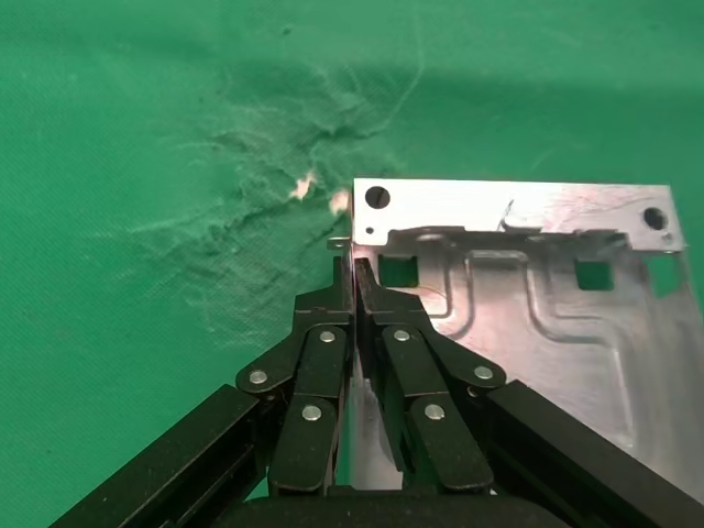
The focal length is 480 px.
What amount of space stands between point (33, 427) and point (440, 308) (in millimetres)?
145

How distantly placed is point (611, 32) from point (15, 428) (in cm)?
28.6

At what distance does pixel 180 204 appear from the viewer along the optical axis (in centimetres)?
17.6

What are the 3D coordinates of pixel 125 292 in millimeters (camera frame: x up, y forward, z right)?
(-10, 168, -81)

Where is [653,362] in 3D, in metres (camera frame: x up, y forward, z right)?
(-0.033, 0.163, 0.100)

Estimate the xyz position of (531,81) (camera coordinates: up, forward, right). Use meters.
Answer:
(0.078, 0.210, 0.077)

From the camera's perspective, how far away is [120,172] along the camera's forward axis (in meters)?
0.175

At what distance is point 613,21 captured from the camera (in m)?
0.220

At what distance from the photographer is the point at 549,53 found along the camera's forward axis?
213mm

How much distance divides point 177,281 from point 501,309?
0.115m

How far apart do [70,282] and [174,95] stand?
3.20 inches

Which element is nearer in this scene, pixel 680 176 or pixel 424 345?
pixel 424 345

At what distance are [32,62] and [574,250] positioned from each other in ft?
0.694

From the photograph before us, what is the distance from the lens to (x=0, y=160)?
0.551ft

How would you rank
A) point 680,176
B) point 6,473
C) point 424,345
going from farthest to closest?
point 680,176 → point 6,473 → point 424,345

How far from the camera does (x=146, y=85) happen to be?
18.5cm

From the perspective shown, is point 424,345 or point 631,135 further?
point 631,135

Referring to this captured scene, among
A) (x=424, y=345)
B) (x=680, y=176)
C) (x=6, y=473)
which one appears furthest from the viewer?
(x=680, y=176)

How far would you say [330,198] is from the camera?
7.33 inches

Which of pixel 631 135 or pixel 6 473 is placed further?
pixel 631 135

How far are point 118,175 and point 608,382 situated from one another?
18.7cm

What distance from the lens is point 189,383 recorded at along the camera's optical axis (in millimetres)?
168

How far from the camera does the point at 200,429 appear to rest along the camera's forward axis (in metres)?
0.085
